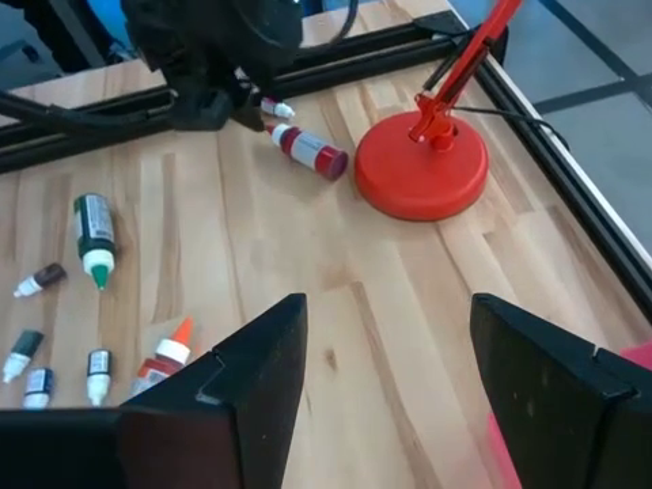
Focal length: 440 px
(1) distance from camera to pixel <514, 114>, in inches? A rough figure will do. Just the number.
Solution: 19
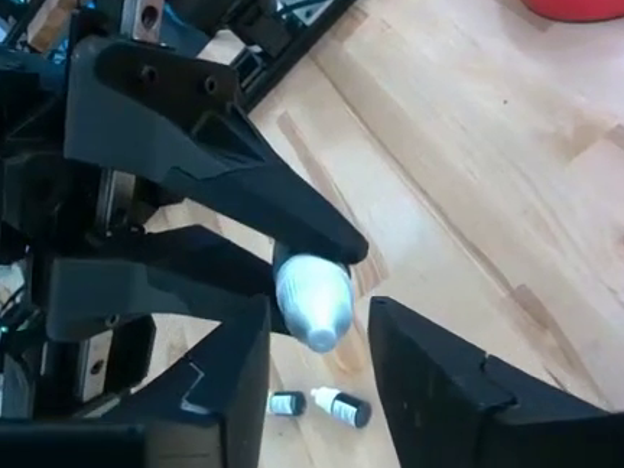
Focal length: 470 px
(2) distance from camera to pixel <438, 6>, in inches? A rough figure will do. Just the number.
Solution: 17
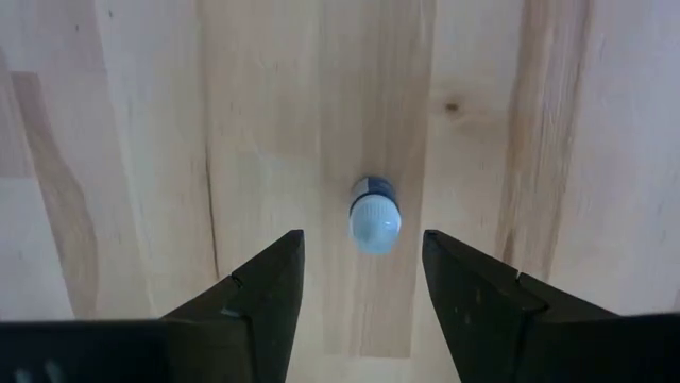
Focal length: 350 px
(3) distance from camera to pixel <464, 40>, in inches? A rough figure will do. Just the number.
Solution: 5
